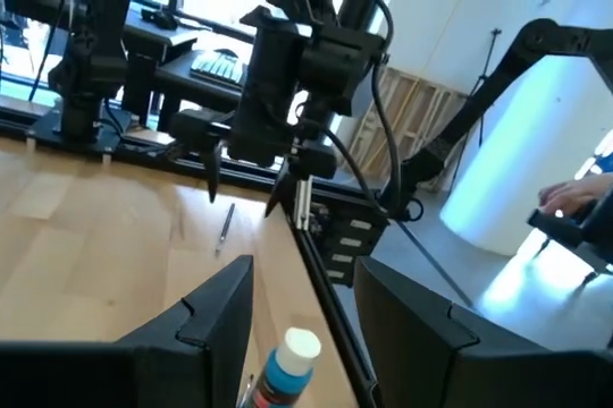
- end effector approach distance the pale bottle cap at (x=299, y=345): 0.11 m
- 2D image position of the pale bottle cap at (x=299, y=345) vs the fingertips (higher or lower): lower
